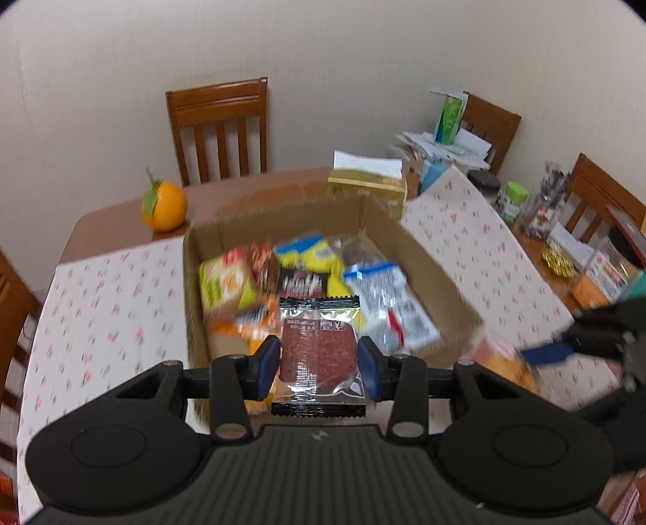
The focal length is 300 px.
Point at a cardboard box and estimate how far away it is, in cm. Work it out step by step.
Location: (389, 190)
Endpoints: (327, 187), (406, 199)
Span in the image = sqrt((406 - 327)^2 + (199 - 187)^2) = 80 px
Real span ≈ 12.9 cm
Depth = focal length * real span / span in the image = 300 * 12.9 / 80 = 48.4 cm
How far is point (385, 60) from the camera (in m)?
1.043
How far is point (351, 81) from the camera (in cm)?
108.0
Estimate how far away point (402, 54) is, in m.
1.039
